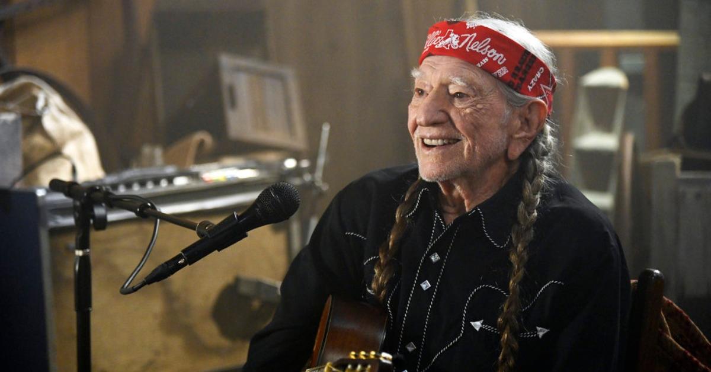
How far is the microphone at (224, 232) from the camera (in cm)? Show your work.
Opposite edges: (142, 284), (297, 191)
Real size across the line of sight ≈ 23.8 cm
Size in the image = √((297 − 142)² + (284 − 191)²) = 181 px
Focal length ≈ 3740 px
Distance from the camera = focal length × real size ÷ size in the image = 3740 × 23.8 ÷ 181 = 491.8 cm
